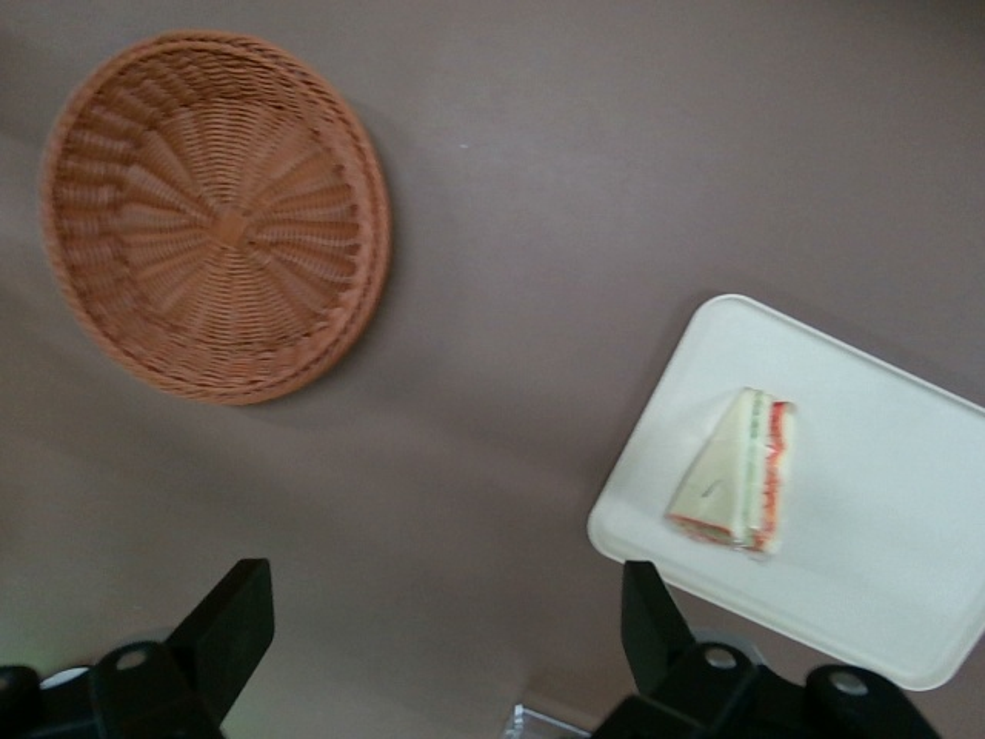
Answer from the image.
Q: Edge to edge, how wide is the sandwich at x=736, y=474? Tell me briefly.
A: For the sandwich at x=736, y=474, the width is 3.2 inches.
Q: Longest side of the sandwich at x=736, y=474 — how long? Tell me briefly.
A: Physically, the sandwich at x=736, y=474 is about 5.7 inches in length.
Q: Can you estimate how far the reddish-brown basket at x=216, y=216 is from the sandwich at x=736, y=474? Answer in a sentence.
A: The vector from the sandwich at x=736, y=474 to the reddish-brown basket at x=216, y=216 has a length of 20.3 inches.
